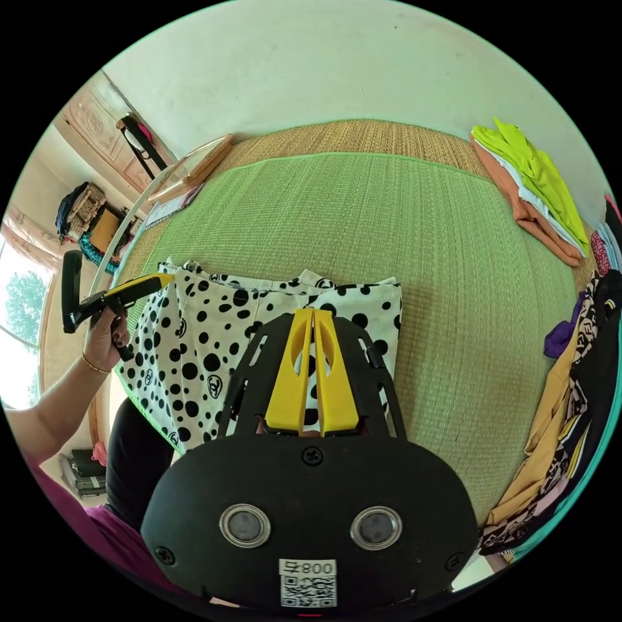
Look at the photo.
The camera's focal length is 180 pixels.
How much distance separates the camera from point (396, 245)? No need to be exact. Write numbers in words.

two hundred fifty-one millimetres

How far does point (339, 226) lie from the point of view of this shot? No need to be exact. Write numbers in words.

two hundred eighty-six millimetres

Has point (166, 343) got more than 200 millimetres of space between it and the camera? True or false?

true

